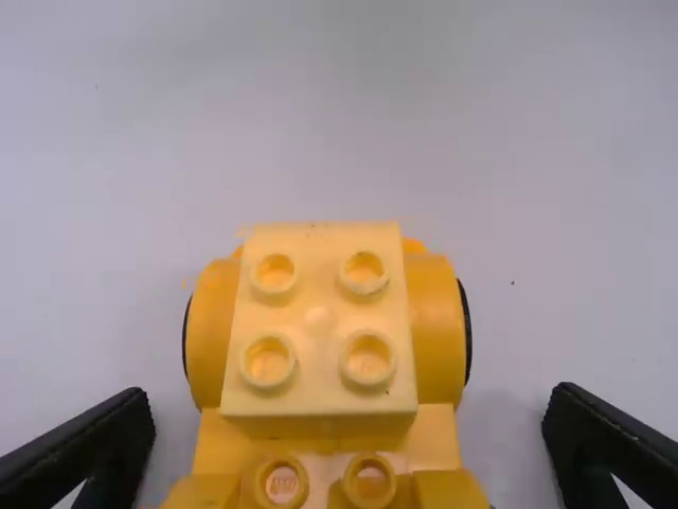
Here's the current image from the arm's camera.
how far is the hand from the pale yellow block @ (x=320, y=408) at the finger tips
Use cm. 3.0 cm
